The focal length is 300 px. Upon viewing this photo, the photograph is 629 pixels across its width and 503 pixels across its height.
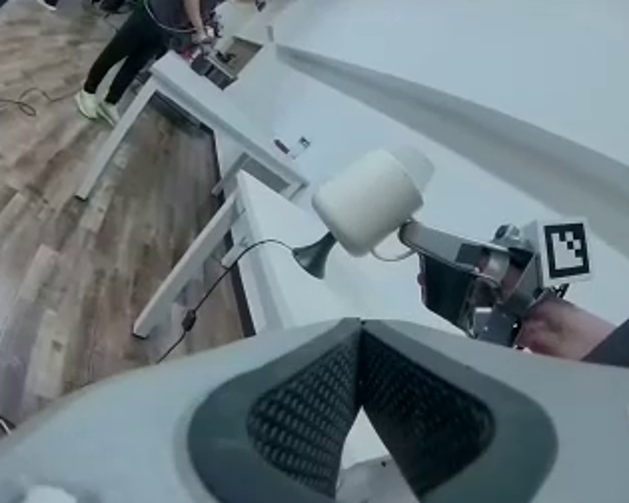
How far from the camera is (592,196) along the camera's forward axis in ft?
2.173

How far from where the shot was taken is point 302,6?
9.834 ft

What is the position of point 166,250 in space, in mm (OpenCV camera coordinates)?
(-776, 18, 1569)

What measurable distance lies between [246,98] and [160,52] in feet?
5.171

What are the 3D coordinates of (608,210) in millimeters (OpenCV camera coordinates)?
(817, -66, 621)

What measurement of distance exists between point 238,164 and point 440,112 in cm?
169.8

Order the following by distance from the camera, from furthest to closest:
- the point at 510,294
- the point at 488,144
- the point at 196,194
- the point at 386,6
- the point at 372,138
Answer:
the point at 196,194 > the point at 386,6 > the point at 372,138 > the point at 488,144 > the point at 510,294

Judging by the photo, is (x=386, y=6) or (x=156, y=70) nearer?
(x=156, y=70)

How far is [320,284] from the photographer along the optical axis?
0.681m

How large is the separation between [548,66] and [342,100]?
131.0 cm

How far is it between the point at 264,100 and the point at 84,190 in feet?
6.536

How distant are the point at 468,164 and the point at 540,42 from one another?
0.559 metres

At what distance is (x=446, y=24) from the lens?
1.142 m

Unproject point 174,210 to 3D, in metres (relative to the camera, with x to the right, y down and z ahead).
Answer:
(-0.892, -0.230, 1.871)

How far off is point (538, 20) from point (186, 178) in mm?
2478

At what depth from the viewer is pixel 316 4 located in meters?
2.758

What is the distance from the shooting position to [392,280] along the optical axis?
1.100 metres

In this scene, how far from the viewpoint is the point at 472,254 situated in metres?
0.269

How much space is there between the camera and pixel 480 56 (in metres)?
0.932

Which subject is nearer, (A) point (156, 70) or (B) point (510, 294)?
(B) point (510, 294)

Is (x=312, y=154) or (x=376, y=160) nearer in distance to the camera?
(x=376, y=160)

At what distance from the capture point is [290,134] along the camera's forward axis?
2.063m

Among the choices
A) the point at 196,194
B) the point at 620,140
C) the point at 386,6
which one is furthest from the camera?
the point at 196,194
